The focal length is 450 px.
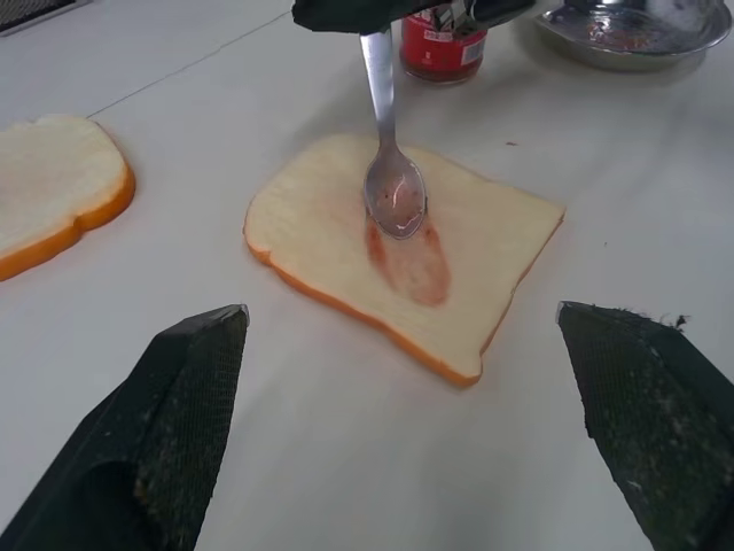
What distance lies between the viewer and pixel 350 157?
0.247 m

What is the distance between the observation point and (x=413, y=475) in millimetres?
159

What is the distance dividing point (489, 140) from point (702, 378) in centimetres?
22.8

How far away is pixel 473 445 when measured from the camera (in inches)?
6.49

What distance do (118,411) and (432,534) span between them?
12.1 centimetres

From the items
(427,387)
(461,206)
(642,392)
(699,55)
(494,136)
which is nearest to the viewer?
(642,392)

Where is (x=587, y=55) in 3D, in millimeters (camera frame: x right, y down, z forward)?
(151, -152, 304)

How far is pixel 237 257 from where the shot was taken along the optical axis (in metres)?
0.220

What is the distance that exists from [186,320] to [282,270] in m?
0.121

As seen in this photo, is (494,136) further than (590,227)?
Yes

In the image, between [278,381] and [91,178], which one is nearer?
[278,381]

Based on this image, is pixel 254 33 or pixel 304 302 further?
pixel 254 33

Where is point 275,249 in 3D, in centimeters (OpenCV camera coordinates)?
(-4.2, -1.3, 21.2)

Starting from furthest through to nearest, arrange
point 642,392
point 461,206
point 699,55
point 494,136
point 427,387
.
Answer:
point 699,55
point 494,136
point 461,206
point 427,387
point 642,392

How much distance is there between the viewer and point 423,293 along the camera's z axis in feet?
0.648

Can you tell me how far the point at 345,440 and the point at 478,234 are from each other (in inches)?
4.44

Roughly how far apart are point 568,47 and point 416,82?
10.8 cm

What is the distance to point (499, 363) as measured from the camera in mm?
186

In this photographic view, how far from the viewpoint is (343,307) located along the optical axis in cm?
19.7

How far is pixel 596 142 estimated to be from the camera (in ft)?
0.881

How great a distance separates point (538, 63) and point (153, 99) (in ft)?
0.873

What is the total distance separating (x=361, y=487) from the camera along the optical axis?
15.7 cm

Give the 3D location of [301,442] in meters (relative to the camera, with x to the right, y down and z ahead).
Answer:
(-0.024, 0.061, 0.167)
